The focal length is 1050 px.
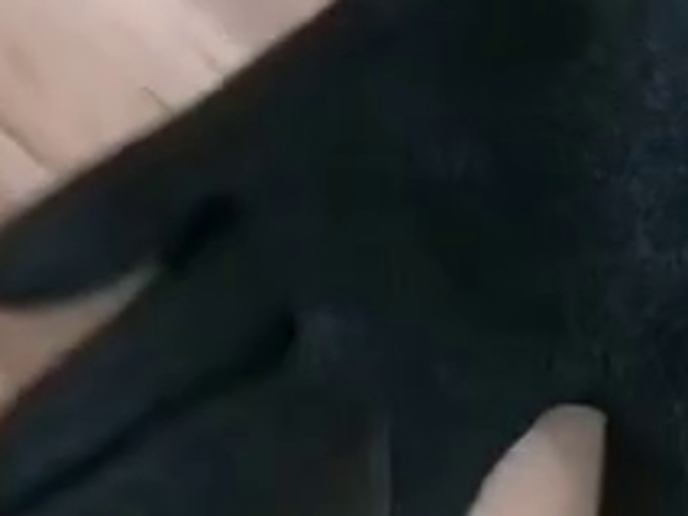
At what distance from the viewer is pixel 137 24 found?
23.8 centimetres

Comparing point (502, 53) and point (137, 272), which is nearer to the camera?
point (502, 53)

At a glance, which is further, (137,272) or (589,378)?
(137,272)

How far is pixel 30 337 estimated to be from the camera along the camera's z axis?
0.248 m

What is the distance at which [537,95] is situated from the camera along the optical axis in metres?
0.184

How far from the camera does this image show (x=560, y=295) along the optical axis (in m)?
0.195

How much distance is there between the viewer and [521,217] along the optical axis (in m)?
0.192

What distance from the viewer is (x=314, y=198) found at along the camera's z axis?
20.8cm

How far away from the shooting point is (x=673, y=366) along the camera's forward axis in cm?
19.3

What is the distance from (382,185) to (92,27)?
7.9cm

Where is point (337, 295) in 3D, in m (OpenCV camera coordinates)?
(0.000, 0.007, 0.212)

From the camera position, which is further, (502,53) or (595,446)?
(595,446)

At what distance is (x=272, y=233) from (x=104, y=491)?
63 millimetres

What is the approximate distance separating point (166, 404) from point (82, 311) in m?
0.031

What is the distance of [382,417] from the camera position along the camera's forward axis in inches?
8.40

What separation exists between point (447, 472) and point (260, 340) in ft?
0.151

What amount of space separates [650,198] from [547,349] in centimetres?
3.7

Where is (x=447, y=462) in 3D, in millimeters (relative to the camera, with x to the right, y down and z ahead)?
(21, 41, 212)

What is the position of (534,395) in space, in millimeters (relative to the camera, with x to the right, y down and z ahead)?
(37, 27, 204)

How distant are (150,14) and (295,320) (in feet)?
0.242

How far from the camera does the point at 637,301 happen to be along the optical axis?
0.190 m
